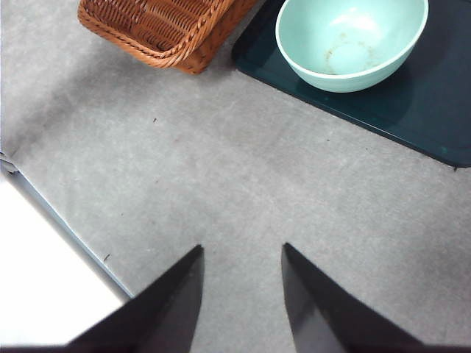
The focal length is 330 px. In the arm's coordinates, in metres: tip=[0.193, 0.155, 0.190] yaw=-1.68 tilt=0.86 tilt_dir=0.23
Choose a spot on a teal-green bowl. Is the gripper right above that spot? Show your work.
Teal-green bowl: at (342, 45)
Spot straight below the gripper: (316, 294)
Error right in the image ≈ 0.047 m
Error up in the image ≈ 0.229 m
Image right, in the arm's axes = (cos(yaw), sin(yaw)) = (cos(-1.68), sin(-1.68)) = (-0.109, -0.994)
Image up, in the arm's axes = (-sin(yaw), cos(yaw)) = (0.994, -0.109)
Move = error right * image right + error up * image up = 0.047 * (-0.109, -0.994) + 0.229 * (0.994, -0.109) = (0.223, -0.072) m
Target = tip + move = (0.193, 0.155) + (0.223, -0.072) = (0.416, 0.083) m
Distance to move = sqrt(0.223^2 + (-0.072)^2) = 0.234 m
Lined up (within 0.02 m)? 0.234 >= 0.02, so no
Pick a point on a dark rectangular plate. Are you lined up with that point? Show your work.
Dark rectangular plate: at (419, 108)
Spot straight below the gripper: (316, 294)
Error right in the image ≈ 0.101 m
Error up in the image ≈ 0.149 m
Image right, in the arm's axes = (cos(yaw), sin(yaw)) = (cos(-1.68), sin(-1.68)) = (-0.109, -0.994)
Image up, in the arm's axes = (-sin(yaw), cos(yaw)) = (0.994, -0.109)
Move = error right * image right + error up * image up = 0.101 * (-0.109, -0.994) + 0.149 * (0.994, -0.109) = (0.137, -0.117) m
Target = tip + move = (0.193, 0.155) + (0.137, -0.117) = (0.330, 0.038) m
Distance to move = sqrt(0.137^2 + (-0.117)^2) = 0.180 m
Lined up (within 0.02 m)? 0.180 >= 0.02, so no
